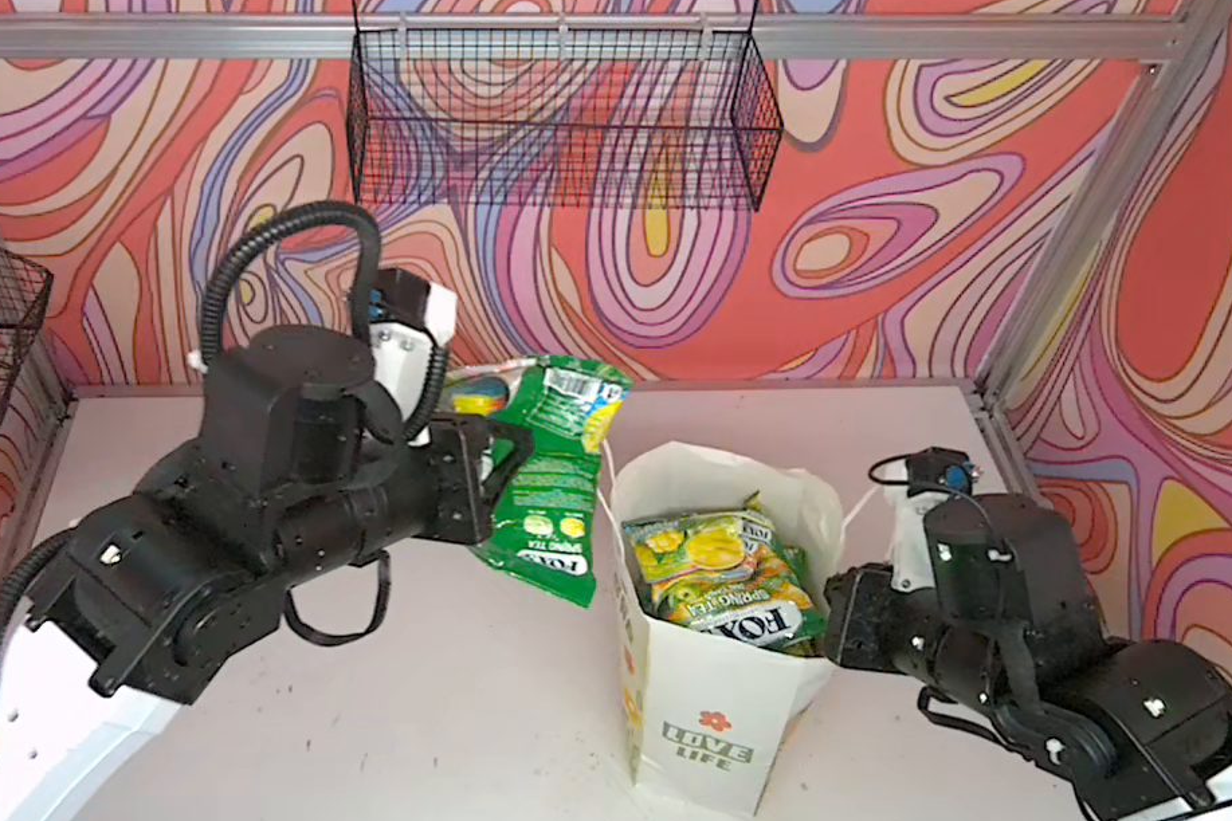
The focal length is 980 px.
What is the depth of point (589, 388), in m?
0.602
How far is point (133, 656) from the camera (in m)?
0.392
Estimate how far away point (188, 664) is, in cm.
41.1
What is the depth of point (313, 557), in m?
0.471
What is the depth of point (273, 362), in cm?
42.5
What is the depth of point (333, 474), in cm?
44.9
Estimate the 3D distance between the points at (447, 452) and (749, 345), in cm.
82.8
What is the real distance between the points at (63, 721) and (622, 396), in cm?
36.2
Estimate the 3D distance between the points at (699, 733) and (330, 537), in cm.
43.8
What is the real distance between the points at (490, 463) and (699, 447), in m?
0.300
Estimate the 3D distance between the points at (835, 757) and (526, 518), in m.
0.509
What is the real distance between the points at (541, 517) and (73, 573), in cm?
27.6
